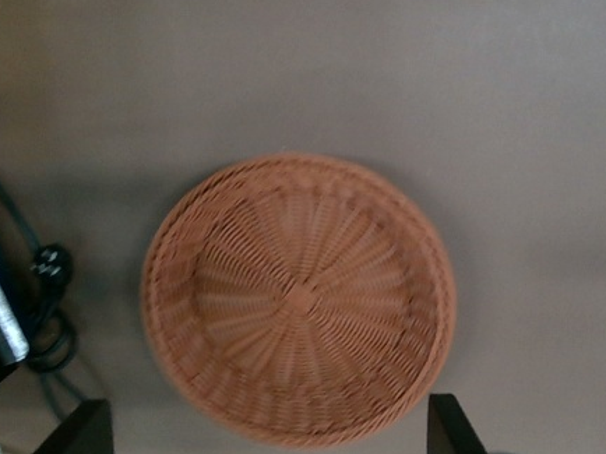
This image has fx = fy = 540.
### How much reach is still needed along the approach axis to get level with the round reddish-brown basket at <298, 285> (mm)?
368

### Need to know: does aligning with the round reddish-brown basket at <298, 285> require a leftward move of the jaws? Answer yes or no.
yes

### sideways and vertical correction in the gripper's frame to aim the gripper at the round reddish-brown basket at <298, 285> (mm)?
left: 28, down: 71

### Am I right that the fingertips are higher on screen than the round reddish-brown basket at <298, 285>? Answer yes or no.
no

